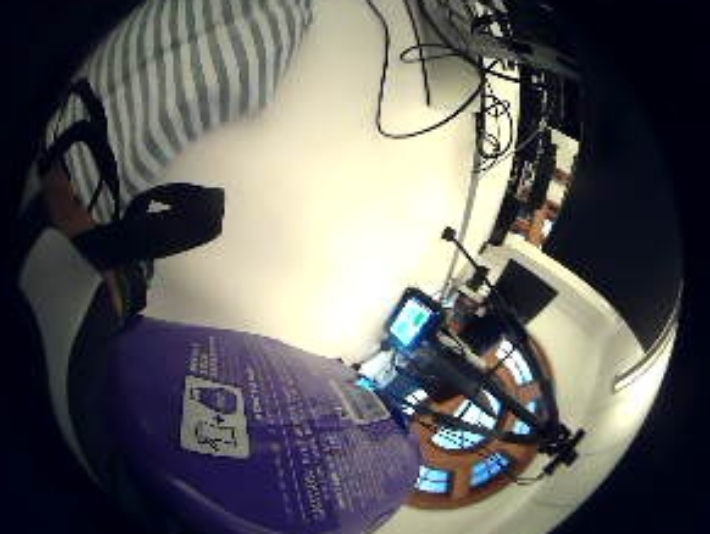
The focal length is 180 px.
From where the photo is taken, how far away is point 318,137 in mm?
133

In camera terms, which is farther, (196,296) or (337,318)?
(337,318)

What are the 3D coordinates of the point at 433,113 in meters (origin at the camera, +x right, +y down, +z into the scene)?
(0.111, -0.215, 0.196)

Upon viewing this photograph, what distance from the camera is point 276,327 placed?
8.03 inches

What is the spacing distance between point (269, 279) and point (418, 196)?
23.7cm

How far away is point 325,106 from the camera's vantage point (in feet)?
0.395

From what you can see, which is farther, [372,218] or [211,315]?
[372,218]

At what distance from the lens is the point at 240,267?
0.468 ft

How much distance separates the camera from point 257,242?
0.474 feet

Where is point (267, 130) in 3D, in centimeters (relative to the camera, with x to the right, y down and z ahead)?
(-6.3, -10.1, 10.6)

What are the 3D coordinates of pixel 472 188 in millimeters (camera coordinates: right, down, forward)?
(298, -197, 397)

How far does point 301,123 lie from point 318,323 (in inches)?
9.33

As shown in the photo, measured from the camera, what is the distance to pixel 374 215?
0.734 ft

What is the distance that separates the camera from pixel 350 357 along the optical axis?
0.391 m

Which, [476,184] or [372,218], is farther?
[476,184]

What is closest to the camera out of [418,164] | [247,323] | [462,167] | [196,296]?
[196,296]

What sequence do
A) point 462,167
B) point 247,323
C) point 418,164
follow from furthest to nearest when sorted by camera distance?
point 462,167 > point 418,164 > point 247,323

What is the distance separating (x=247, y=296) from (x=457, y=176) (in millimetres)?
407

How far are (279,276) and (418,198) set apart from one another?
22.9cm

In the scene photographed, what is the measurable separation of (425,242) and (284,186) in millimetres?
297

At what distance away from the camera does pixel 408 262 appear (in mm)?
347

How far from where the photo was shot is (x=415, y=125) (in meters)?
0.190

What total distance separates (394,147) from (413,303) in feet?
1.042
